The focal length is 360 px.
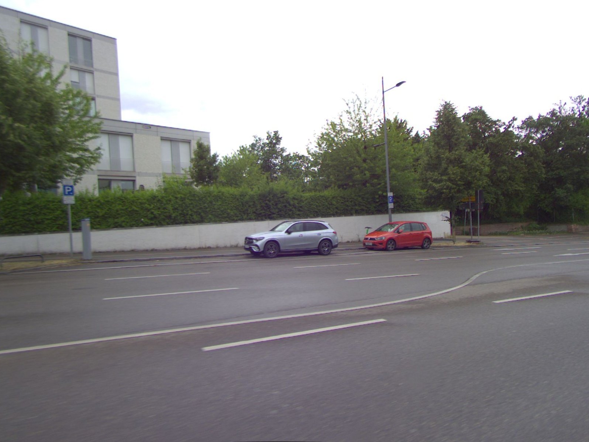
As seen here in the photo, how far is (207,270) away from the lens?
11.2 m

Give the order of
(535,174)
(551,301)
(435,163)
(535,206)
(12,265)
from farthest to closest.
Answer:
(535,206), (535,174), (435,163), (12,265), (551,301)

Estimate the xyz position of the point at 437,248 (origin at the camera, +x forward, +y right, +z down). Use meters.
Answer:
(19.74, 7.67, 1.44)

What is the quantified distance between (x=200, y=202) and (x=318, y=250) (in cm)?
826

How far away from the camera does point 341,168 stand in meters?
27.8

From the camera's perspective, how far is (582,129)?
4367cm

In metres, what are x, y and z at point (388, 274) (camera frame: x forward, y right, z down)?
(10.64, 2.71, 1.50)

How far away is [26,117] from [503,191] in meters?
43.2

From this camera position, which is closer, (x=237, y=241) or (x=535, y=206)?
(x=237, y=241)

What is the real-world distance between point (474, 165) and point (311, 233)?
12028mm

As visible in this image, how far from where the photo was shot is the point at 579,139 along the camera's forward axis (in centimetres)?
4274

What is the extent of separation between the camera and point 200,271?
11.0 metres

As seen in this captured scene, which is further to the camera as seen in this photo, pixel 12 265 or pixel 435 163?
pixel 435 163

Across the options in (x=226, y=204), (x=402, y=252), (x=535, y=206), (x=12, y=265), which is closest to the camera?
(x=12, y=265)

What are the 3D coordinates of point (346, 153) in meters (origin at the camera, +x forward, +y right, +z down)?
(26.59, 3.75, -4.70)

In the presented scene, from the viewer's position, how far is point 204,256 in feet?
50.9

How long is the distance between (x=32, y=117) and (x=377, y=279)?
12.3m

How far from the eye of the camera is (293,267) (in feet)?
39.5

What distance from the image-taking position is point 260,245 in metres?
16.1

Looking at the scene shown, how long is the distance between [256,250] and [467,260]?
9188 millimetres

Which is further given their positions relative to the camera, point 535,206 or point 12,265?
point 535,206

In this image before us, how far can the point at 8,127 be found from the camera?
1101 centimetres

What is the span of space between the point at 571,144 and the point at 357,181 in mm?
29085
